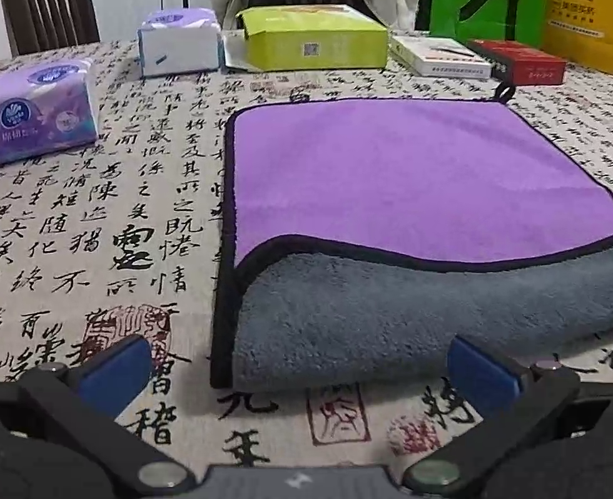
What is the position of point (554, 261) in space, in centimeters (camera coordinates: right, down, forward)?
(13.6, 0.8, 23.2)

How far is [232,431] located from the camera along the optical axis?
0.168 meters

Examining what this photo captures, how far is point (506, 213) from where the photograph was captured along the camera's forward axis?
0.918 feet

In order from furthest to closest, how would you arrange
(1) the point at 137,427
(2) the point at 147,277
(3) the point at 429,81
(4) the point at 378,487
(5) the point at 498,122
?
(3) the point at 429,81 > (5) the point at 498,122 > (2) the point at 147,277 > (1) the point at 137,427 > (4) the point at 378,487

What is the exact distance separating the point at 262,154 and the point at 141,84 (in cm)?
25.6

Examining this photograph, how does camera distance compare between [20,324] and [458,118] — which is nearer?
[20,324]

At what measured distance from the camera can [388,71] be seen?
53.5cm

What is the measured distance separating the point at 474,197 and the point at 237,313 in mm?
194

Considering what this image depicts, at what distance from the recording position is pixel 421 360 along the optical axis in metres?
0.182

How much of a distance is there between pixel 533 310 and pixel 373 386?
3.25 inches

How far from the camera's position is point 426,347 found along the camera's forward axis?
182 millimetres

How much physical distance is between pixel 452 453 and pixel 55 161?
37.5cm

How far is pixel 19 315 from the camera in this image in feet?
0.682

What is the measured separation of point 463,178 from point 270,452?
234mm

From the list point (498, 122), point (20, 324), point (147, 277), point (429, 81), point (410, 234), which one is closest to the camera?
point (20, 324)

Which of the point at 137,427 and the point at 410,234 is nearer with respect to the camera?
the point at 137,427

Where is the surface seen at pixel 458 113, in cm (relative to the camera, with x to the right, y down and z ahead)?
(14.5, -12.8, 41.5)

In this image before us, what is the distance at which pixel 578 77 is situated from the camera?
590mm

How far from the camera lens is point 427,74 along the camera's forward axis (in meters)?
0.523

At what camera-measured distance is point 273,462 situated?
158mm

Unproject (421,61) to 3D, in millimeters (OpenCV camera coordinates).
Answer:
(140, -224, 519)

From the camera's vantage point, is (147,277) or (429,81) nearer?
(147,277)

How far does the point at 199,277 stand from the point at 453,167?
0.200 metres
